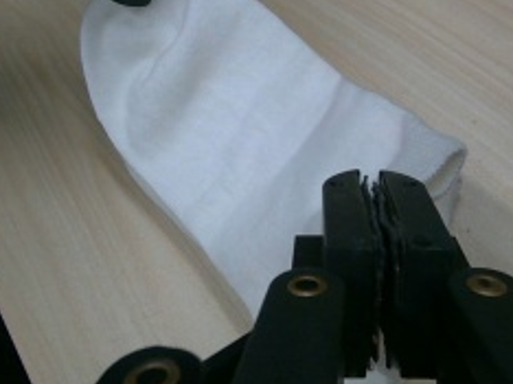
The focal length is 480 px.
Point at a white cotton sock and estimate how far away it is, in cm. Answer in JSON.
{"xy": [237, 119], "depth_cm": 17.9}
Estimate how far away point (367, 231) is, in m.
0.082
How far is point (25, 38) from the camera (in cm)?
27.6
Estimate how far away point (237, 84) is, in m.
0.178
